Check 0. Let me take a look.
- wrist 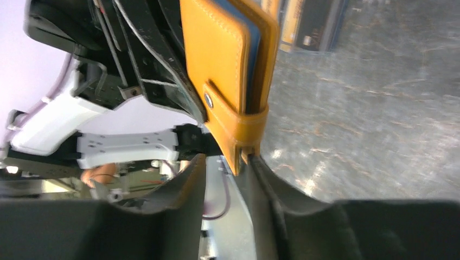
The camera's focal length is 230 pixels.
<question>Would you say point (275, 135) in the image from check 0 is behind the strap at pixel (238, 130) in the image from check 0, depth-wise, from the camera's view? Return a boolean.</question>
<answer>true</answer>
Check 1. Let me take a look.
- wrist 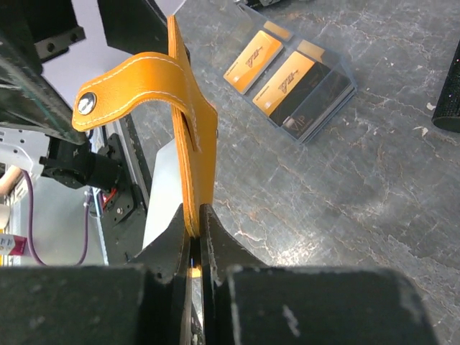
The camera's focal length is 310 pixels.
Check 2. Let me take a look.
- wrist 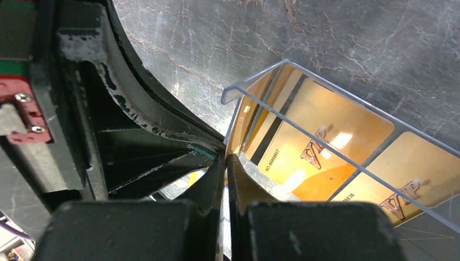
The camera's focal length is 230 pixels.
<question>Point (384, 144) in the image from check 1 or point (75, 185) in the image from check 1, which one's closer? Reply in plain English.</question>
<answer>The closer one is point (384, 144) in the image from check 1.</answer>
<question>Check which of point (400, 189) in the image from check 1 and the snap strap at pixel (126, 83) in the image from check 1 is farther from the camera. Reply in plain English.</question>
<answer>Farther: point (400, 189) in the image from check 1</answer>
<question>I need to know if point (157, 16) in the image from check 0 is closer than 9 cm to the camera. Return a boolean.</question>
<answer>false</answer>
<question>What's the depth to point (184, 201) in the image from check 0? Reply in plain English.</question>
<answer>Maybe 7.4 cm.</answer>
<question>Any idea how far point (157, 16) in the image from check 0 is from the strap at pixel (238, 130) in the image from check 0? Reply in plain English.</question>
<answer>It comes to 12.4 cm.</answer>
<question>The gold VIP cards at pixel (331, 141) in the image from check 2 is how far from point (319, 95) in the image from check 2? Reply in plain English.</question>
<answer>About 3.0 cm.</answer>
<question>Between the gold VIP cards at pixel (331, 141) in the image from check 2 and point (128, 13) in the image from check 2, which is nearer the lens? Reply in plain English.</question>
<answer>The gold VIP cards at pixel (331, 141) in the image from check 2 is the nearer one.</answer>
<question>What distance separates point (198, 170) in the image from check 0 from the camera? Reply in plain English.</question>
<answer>11.0 cm.</answer>
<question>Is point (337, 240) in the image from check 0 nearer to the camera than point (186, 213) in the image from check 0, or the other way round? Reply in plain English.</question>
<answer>Point (337, 240) in the image from check 0.</answer>
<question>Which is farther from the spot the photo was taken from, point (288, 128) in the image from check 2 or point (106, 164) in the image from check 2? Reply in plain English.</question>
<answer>Point (288, 128) in the image from check 2.</answer>
